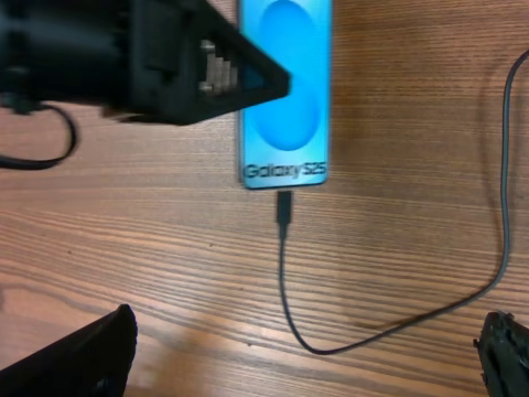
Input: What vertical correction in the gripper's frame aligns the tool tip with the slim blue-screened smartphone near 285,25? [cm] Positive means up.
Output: 7.6
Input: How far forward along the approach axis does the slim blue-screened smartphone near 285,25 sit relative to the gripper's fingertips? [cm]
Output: 18.2
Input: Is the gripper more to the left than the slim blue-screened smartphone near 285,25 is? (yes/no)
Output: no
